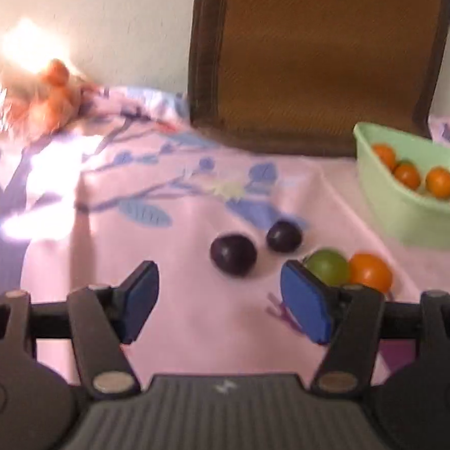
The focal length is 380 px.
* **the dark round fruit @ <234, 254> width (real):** 2.9cm
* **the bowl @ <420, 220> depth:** 28.2cm
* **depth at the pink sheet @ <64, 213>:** 23.9cm
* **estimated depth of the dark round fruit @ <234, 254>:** 22.6cm
